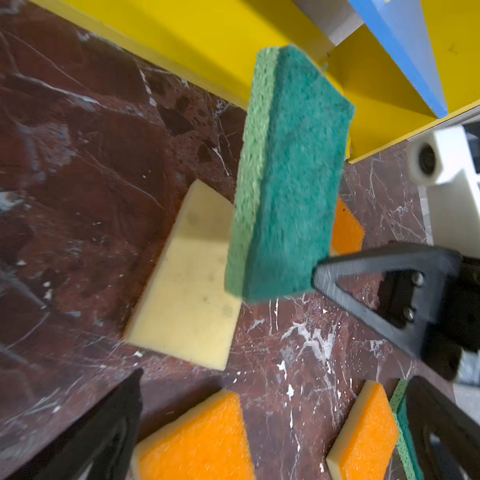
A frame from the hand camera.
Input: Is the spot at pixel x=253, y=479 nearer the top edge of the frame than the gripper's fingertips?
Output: No.
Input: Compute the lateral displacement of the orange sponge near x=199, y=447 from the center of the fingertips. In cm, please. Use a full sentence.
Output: With respect to the gripper tips, the lateral displacement of the orange sponge near x=199, y=447 is 4.7 cm to the left.
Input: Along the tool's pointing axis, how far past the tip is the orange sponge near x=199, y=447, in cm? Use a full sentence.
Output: In the gripper's forward direction, the gap from the tips to the orange sponge near x=199, y=447 measures 3.9 cm.
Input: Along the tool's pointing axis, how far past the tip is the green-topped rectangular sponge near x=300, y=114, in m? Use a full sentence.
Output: The approach depth from the fingertips to the green-topped rectangular sponge near x=300, y=114 is about 0.099 m.
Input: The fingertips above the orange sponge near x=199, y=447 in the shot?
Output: Yes.
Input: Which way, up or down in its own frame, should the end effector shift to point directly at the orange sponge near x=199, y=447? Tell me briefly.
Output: It's down in the gripper's frame.
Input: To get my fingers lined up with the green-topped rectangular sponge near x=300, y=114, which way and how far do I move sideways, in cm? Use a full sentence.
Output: Measured sideways from the fingers, the position of the green-topped rectangular sponge near x=300, y=114 is 1.7 cm to the right.
